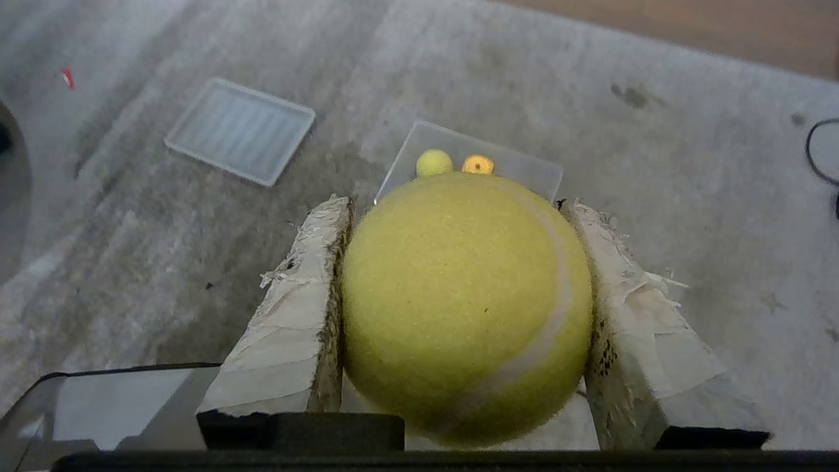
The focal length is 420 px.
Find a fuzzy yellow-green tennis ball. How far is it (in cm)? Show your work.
Location: (438, 161)
Edges: (416, 165), (450, 158)
Span in the image = √((450 - 416)² + (165 - 158)²) = 35 px
True span ≈ 6.0 cm
Depth = focal length × true span / span in the image = 420 × 6.0 / 35 = 72.0 cm
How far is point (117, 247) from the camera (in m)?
0.787
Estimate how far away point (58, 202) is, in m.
0.836
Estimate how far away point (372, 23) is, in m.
0.930
